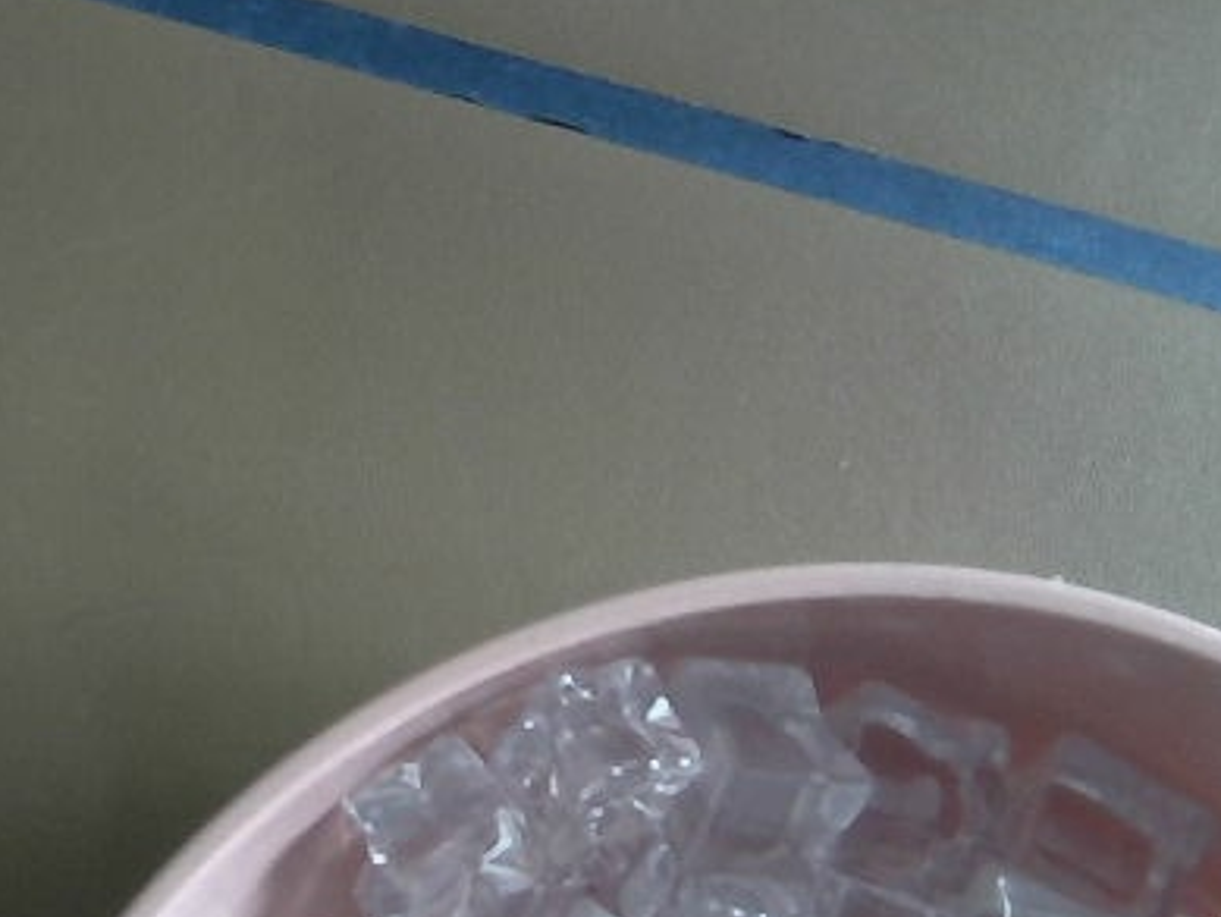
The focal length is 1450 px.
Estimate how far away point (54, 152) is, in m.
0.25
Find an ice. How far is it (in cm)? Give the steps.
Location: (1093, 827)
Endpoints: (1018, 783), (1179, 875)
Apparent size = sqrt((1179 - 1018)**2 + (875 - 783)**2) = 185 px
Real size ~ 2.5 cm
Depth = focal length * real size / apparent size = 1450 * 2.5 / 185 = 19.6 cm
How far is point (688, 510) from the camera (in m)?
0.25
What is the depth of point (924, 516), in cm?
24.9
